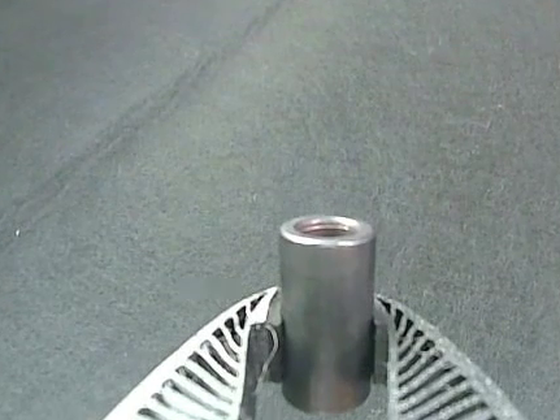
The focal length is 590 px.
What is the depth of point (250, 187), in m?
0.286
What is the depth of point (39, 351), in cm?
23.4
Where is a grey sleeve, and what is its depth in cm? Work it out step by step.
Pixel: (326, 308)
Endpoints: (320, 411), (331, 215)
Span in pixels = √((331 - 320)² + (411 - 215)²) = 196 px
True span ≈ 4.1 cm
Distance = focal length · true span / span in pixels = 590 · 4.1 / 196 = 12.3 cm
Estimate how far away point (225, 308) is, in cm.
24.4
